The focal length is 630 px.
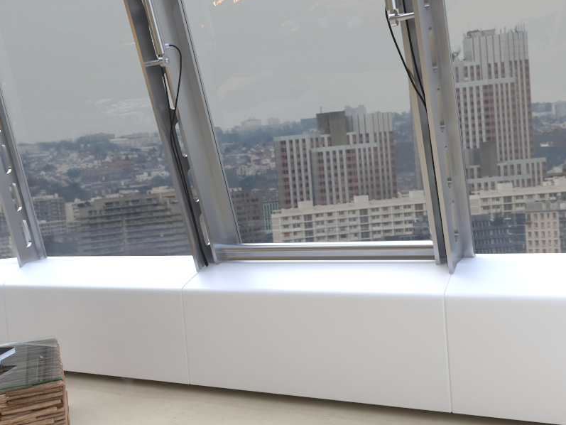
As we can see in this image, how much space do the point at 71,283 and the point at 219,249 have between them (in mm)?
1064

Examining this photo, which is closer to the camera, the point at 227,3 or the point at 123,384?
the point at 227,3

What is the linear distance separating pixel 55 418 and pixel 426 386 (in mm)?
1774

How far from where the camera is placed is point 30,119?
4.44 metres

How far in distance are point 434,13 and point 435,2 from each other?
53mm

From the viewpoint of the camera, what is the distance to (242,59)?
11.8 feet

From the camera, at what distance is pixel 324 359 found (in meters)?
3.37

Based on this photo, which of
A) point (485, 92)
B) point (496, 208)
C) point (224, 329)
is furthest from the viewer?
point (224, 329)

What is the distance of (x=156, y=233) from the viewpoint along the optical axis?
172 inches

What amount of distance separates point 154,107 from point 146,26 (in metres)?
0.45

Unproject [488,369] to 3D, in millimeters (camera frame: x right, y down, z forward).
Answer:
(965, 734, 2998)

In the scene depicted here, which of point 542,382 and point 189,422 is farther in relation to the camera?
point 189,422

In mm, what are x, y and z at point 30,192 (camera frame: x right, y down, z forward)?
(-1910, -153, 4720)

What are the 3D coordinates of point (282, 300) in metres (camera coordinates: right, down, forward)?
(0.00, 0.48, 3.45)

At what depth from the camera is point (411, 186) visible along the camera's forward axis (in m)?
3.48

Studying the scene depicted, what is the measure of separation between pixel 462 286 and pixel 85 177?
2.71 m

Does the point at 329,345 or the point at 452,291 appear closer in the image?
the point at 452,291

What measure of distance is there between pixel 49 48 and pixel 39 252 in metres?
1.65

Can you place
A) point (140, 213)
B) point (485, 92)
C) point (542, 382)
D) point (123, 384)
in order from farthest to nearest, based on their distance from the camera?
point (140, 213) > point (123, 384) > point (485, 92) > point (542, 382)

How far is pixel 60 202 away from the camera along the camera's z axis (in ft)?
15.2

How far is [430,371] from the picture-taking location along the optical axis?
3.12 meters

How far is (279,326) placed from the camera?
11.4ft

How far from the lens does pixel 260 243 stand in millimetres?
3874
